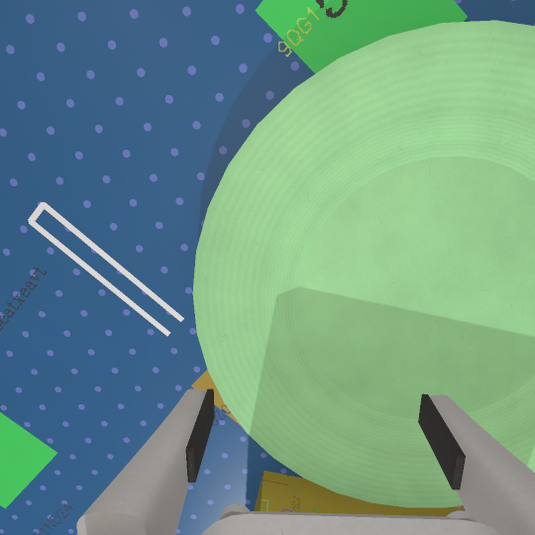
Which way to the plate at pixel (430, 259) from the tool tip, left or right? -> right
Which way to the spot at pixel (20, 508) from the tool tip, left or right? -> left
Which way to the spot at pixel (335, 141) from the tool tip, left or right? -> right
Which way to the spot at pixel (197, 88) from the tool tip, left or right? -> left
From the hand camera, give the plate's vertical offset from the gripper centerline. -> 2.3 cm up in the wrist view.
